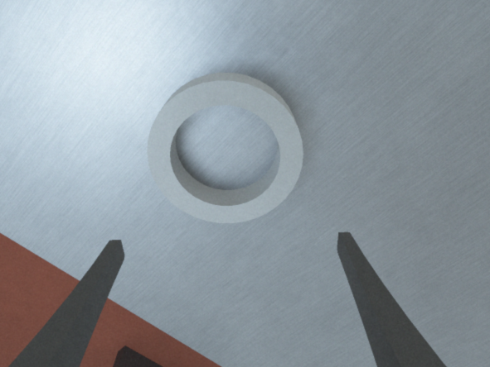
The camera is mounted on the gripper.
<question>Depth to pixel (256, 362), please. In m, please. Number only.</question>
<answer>0.39</answer>
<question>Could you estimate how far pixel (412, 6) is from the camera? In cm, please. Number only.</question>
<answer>23</answer>
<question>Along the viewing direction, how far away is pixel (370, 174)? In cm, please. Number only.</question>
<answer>29</answer>
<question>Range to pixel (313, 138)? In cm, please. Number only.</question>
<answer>27</answer>
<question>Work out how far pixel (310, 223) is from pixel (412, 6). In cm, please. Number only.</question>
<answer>17</answer>
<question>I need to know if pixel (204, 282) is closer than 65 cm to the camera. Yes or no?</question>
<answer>Yes</answer>
